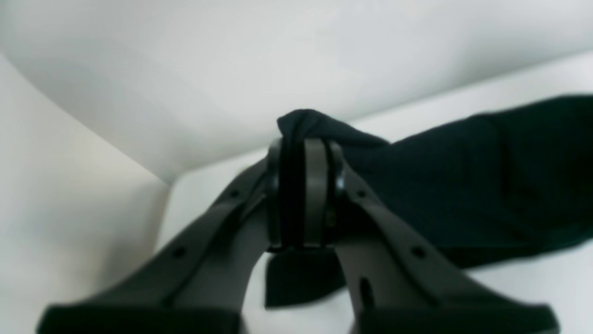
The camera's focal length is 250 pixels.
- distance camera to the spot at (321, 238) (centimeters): 9.9
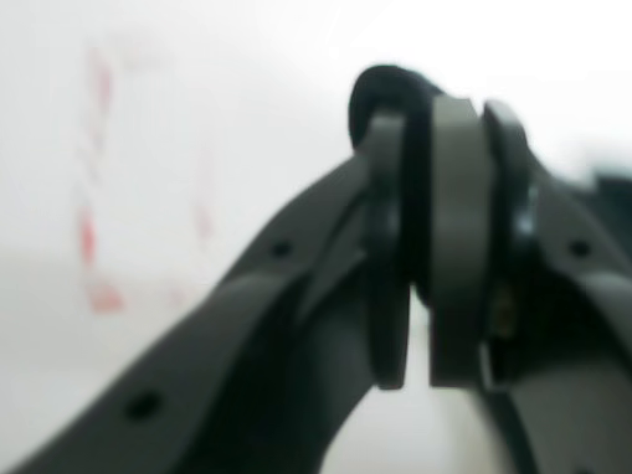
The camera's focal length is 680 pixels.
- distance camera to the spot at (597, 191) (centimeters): 28.8
